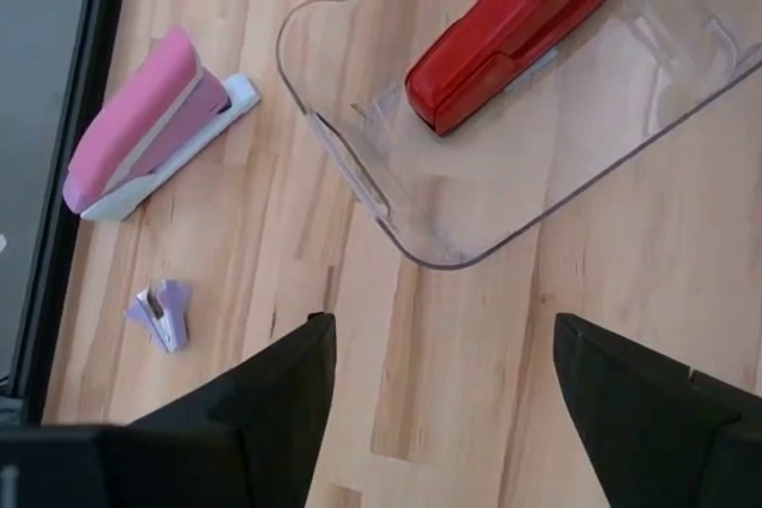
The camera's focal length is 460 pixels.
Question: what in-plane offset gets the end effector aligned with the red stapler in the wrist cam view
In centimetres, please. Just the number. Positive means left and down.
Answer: (-4.9, -9.1)

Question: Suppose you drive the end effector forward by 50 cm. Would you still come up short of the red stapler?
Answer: No.

